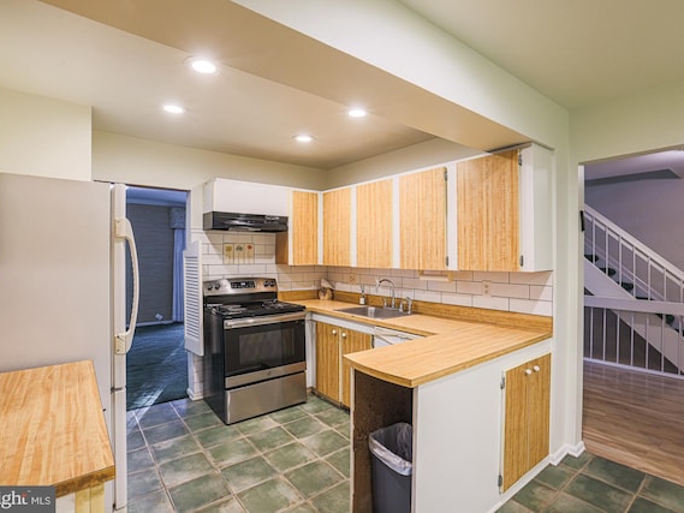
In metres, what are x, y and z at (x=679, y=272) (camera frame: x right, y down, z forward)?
(4.06, 0.19, 4.15)

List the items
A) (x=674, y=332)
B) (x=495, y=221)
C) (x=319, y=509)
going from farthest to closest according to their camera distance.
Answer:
1. (x=674, y=332)
2. (x=495, y=221)
3. (x=319, y=509)

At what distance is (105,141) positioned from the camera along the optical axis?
122 inches

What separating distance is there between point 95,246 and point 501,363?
2188mm

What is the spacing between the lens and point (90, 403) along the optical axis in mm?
1325

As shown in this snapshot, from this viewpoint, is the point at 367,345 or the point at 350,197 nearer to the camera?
the point at 367,345

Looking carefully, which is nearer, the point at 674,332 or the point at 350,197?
the point at 350,197

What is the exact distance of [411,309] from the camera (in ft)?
11.0

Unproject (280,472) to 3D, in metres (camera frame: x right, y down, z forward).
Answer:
(-0.40, 1.41, 2.37)

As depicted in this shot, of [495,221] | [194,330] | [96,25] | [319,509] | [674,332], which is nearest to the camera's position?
[96,25]

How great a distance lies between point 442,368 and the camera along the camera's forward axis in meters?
1.63

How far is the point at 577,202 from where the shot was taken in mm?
2445

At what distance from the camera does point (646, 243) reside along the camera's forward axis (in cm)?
510

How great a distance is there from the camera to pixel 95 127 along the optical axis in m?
2.99

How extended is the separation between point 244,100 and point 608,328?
5.75 meters

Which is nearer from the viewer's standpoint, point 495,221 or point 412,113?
point 412,113

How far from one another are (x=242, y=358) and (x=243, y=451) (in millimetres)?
749

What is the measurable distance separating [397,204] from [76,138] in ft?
7.68

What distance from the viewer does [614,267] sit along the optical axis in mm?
5150

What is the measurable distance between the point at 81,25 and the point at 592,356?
6099 millimetres

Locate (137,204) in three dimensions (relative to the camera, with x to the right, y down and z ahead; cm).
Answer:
(-392, -99, 710)

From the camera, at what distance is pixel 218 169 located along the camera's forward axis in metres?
3.68

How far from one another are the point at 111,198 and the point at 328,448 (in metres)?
2.14
